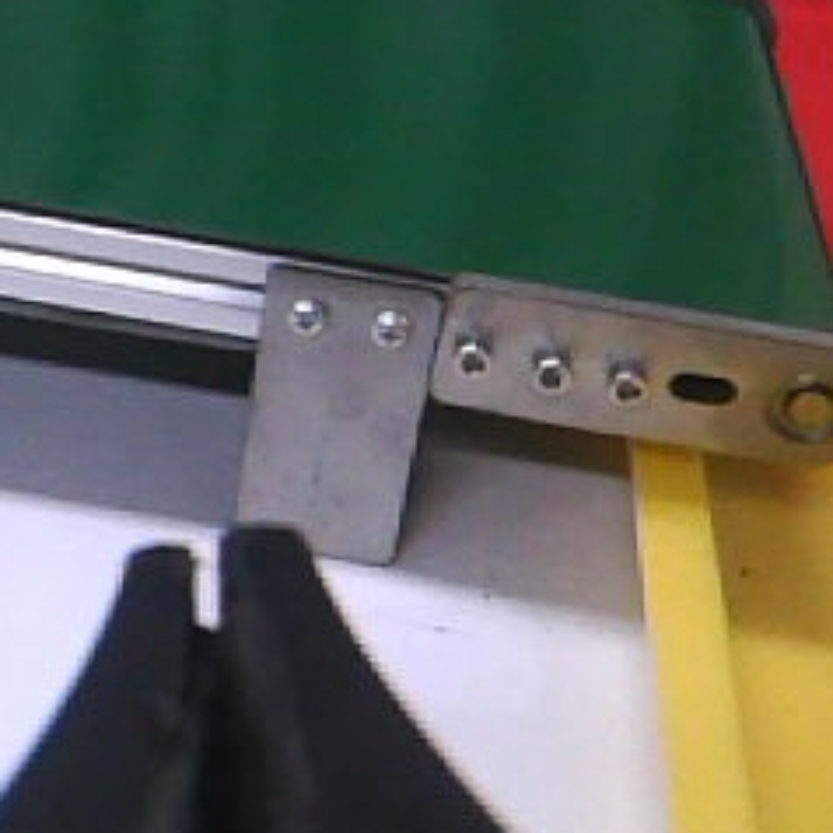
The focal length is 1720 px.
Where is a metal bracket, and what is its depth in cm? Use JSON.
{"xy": [344, 348], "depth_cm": 32.5}
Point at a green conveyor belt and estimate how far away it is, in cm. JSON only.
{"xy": [260, 85], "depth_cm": 37.5}
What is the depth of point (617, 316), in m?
0.313
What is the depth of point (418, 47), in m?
0.398
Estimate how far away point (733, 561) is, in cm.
35.9
